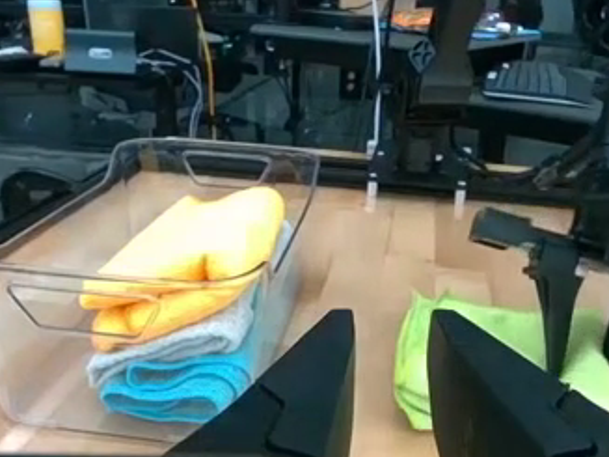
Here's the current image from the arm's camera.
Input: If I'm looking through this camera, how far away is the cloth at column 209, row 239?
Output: 36.1 centimetres or so.
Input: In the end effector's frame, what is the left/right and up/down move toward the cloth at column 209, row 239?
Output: The gripper should go 8.9 centimetres left and 7.1 centimetres down.
